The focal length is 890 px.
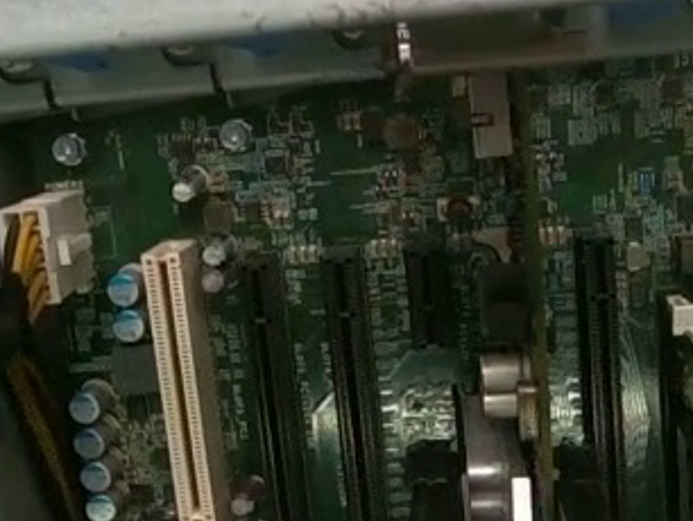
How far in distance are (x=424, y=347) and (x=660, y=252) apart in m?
0.062

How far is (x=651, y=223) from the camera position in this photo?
20.9cm

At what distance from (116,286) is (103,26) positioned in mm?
165

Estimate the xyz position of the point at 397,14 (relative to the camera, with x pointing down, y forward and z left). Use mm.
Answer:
(-18, 63, -4)

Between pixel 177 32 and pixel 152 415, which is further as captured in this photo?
pixel 152 415

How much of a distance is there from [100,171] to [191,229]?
2.6 cm

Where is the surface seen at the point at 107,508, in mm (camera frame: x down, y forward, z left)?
(63, 241, 60)

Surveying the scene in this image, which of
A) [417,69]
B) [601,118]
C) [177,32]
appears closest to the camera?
[177,32]

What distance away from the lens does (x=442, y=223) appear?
0.217 metres

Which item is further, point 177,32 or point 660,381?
point 660,381

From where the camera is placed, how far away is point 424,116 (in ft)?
0.696

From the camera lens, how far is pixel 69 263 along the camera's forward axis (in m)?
0.213

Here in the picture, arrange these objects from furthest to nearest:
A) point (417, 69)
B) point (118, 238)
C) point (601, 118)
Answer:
point (118, 238) → point (601, 118) → point (417, 69)

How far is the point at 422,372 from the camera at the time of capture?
0.227 metres

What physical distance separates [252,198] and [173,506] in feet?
0.278

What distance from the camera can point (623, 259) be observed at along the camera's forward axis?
212 millimetres

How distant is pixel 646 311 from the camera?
8.44 inches

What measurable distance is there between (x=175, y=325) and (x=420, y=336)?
58mm

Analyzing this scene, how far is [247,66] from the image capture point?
10.7 cm

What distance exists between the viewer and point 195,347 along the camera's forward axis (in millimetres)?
223

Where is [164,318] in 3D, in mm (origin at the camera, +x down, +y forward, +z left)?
(13, 217, 42)

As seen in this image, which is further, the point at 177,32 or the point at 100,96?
the point at 100,96

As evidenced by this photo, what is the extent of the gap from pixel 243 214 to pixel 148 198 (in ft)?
0.078
